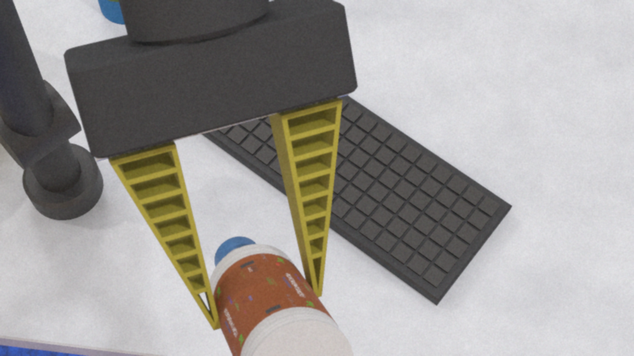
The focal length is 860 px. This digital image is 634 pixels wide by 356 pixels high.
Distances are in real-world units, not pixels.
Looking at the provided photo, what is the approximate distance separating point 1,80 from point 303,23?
12.81 inches

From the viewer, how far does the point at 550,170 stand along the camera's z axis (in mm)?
897

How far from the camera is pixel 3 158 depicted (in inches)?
35.02

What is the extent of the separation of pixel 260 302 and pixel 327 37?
136mm

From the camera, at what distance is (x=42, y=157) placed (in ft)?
2.492

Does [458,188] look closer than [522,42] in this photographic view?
Yes

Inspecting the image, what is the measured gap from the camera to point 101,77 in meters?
0.387

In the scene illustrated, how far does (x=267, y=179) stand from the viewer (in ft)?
2.871

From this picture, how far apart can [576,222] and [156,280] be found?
0.420 meters

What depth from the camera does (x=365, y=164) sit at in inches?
34.62

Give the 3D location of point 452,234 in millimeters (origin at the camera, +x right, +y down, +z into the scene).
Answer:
(133, 56, 846)

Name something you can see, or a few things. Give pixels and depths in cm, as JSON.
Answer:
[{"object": "bottle", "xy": [270, 304], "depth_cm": 42.8}]

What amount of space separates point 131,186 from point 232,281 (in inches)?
3.13

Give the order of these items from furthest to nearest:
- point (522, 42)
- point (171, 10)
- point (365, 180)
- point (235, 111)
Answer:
point (522, 42) > point (365, 180) > point (235, 111) > point (171, 10)

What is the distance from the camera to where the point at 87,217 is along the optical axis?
0.861m

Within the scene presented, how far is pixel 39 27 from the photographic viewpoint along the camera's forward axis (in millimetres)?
967

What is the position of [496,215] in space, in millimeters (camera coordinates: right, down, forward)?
(178, 37, 857)

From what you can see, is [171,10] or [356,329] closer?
[171,10]
